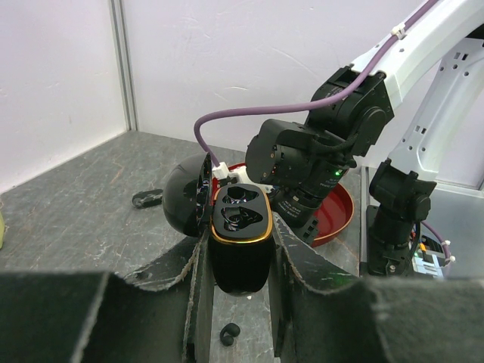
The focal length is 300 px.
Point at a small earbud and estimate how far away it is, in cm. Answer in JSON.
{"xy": [232, 329], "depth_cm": 36.6}
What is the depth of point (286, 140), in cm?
30.6
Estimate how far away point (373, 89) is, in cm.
30.2
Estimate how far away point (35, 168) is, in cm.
68.8
